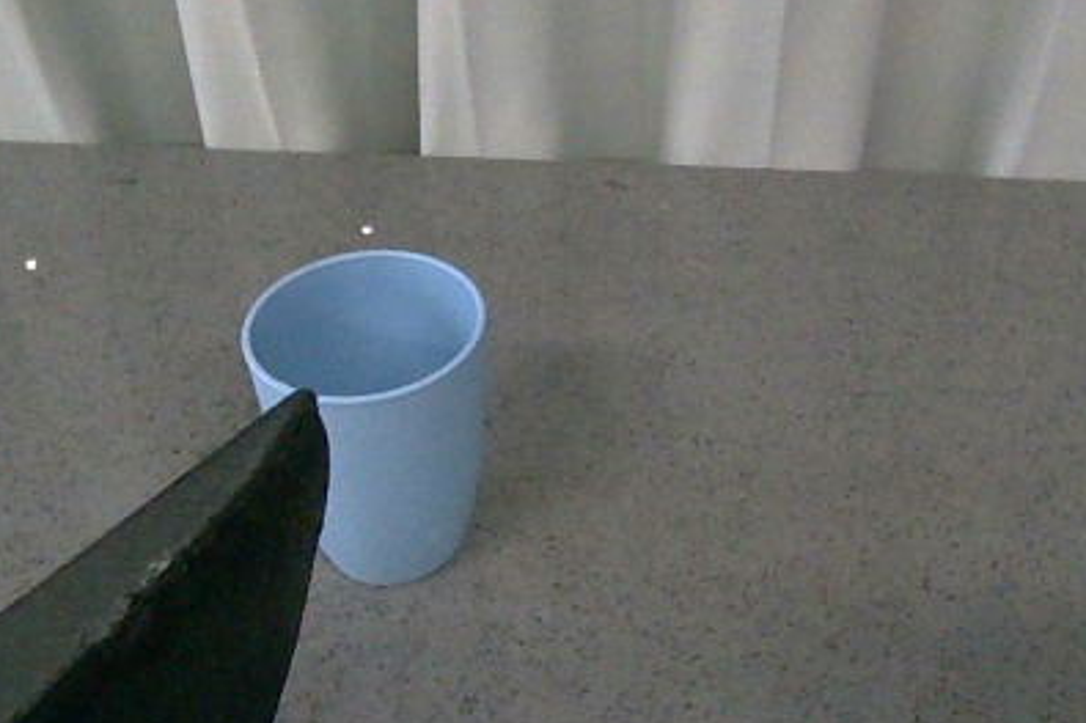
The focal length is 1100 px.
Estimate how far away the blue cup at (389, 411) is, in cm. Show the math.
True size ≈ 12.0 cm
Edges: (341, 256), (439, 568)
Size in the image = √((439 − 341)² + (568 − 256)²) = 327 px
Distance = focal length × true size / size in the image = 1100 × 12.0 / 327 = 40.4 cm
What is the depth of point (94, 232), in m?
0.594
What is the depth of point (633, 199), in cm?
64.6
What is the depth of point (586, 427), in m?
0.479
